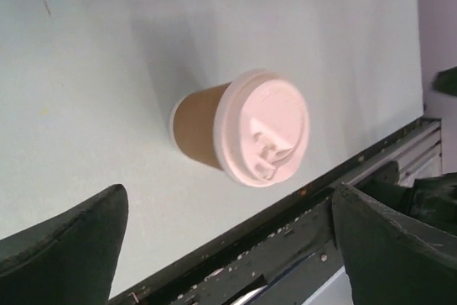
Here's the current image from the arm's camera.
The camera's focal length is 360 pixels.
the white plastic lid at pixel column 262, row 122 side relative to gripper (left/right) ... right
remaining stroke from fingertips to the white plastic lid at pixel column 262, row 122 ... 0.103 meters
